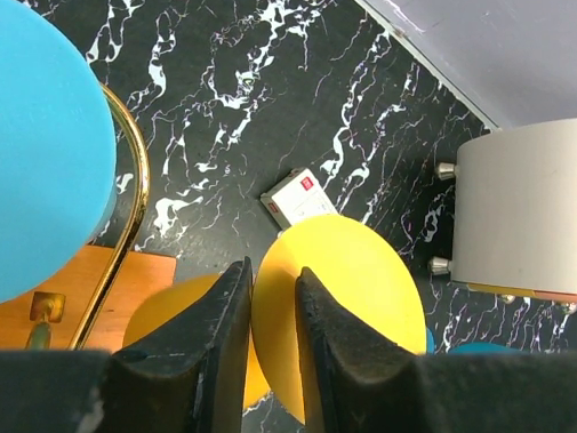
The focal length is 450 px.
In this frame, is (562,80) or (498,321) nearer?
(562,80)

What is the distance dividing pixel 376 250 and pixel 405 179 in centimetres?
44.3

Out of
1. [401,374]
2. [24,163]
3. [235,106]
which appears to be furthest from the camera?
[235,106]

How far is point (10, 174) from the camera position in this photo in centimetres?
10.2

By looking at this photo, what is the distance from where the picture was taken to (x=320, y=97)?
0.53 meters

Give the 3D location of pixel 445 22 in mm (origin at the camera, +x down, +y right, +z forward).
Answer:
(-243, 196, 562)

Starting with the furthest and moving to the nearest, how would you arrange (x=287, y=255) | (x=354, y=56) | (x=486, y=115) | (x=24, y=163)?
(x=486, y=115)
(x=354, y=56)
(x=287, y=255)
(x=24, y=163)

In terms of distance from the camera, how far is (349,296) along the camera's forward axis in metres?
0.15

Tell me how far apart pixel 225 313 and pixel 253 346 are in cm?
4.5

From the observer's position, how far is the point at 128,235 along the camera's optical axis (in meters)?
0.12

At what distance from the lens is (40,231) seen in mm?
103

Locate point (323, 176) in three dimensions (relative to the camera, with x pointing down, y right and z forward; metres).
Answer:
(-0.047, 0.042, 0.532)

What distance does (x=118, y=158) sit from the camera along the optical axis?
432 mm

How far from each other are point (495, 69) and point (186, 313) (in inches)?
24.22

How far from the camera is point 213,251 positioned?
47.3 centimetres

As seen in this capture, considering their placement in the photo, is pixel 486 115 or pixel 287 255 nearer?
pixel 287 255

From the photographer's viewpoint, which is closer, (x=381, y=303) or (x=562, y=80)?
(x=381, y=303)

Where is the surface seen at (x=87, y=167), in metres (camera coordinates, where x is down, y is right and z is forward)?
(-0.012, -0.049, 0.107)

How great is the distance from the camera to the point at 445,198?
614 mm

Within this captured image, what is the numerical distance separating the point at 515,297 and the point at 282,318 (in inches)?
25.01

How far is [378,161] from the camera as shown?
567mm

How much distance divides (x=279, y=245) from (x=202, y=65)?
376 mm

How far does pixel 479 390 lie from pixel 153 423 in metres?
0.03
